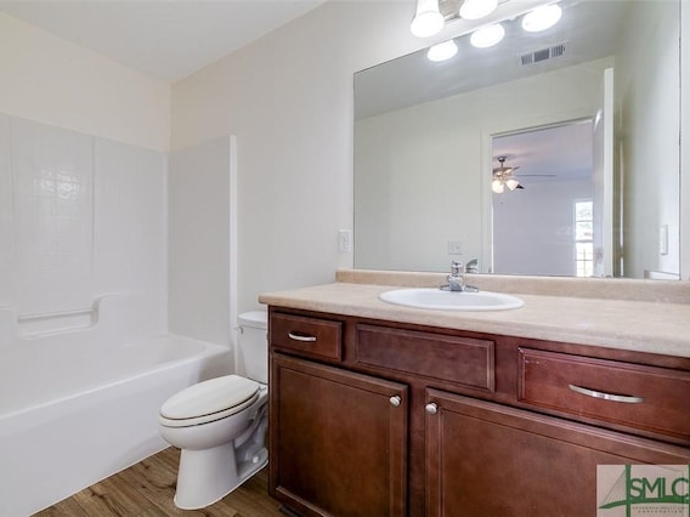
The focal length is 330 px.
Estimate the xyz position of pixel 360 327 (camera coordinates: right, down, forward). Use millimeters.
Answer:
(46, 217, 1046)

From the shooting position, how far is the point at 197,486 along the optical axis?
1383mm

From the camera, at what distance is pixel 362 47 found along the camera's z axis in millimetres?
1662

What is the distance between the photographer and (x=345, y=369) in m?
1.09

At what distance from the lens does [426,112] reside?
1.58m

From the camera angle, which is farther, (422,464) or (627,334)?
(422,464)

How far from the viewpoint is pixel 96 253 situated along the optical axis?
2.15 metres

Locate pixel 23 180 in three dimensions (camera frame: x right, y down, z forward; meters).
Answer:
(-1.87, -0.45, 1.84)

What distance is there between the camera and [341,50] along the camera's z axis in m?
1.73

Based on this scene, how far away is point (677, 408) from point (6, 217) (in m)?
2.80

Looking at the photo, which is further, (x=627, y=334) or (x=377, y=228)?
(x=377, y=228)

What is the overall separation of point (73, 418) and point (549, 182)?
224 centimetres

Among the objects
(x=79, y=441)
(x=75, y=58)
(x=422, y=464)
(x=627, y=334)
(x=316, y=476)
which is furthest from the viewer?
(x=75, y=58)

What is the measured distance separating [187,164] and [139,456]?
188 centimetres

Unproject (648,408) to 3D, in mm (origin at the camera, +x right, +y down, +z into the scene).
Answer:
(601, 299, 679)

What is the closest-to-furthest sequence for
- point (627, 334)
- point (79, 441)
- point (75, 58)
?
point (627, 334) → point (79, 441) → point (75, 58)

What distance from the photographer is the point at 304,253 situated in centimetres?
186

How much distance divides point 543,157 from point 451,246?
0.49 meters

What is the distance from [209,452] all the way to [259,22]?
2.28 metres

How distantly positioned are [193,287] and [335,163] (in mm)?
1424

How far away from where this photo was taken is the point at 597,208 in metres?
1.23

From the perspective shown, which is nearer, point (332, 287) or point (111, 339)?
point (332, 287)

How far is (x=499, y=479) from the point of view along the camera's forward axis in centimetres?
83
